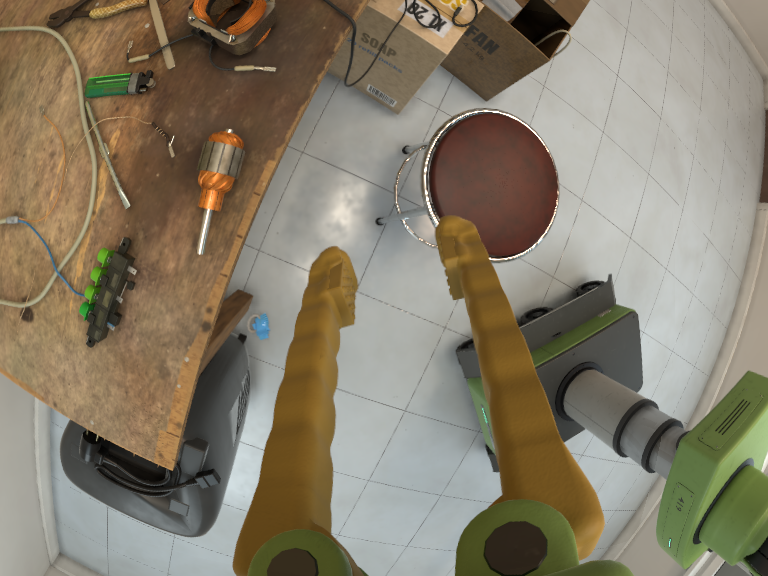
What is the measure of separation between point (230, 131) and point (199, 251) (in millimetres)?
108

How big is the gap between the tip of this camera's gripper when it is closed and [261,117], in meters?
0.230

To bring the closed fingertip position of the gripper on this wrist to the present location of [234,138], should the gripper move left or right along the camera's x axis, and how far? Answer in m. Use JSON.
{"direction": "left", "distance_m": 0.131}

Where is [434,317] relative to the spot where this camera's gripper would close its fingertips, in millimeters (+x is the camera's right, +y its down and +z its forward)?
(148, 104, 946)

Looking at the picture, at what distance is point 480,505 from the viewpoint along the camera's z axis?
4.238ft

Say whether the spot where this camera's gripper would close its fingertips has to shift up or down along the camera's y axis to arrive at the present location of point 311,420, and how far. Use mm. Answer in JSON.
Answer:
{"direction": "down", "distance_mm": 46}

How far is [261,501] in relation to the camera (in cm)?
6.3

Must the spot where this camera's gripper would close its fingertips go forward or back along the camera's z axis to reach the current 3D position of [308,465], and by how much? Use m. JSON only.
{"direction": "back", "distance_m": 0.102}

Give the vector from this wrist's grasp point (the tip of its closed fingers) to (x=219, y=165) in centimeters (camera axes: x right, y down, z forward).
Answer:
(-14.1, -8.7, 10.1)

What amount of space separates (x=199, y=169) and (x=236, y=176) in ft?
0.109

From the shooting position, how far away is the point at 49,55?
0.238 meters

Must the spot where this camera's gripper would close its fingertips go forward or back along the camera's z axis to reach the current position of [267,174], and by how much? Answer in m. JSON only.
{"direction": "forward", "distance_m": 0.144}

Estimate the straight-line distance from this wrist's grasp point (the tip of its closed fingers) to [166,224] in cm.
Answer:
25.3

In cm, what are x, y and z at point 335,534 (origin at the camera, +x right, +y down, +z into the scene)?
(-18.5, 93.9, 119.1)

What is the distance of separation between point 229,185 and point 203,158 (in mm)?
33

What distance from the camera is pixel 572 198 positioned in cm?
115.1

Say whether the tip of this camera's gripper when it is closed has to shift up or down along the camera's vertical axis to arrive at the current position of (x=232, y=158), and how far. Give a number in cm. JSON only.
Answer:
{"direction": "up", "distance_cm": 9.4}

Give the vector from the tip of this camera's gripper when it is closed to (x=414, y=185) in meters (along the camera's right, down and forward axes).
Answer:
(0.083, -0.283, 0.872)

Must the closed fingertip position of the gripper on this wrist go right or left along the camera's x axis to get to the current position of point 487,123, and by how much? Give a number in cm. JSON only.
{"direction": "right", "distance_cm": 18.0}

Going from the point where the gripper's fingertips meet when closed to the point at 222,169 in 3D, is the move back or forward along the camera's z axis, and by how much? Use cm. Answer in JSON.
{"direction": "forward", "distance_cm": 10.3}
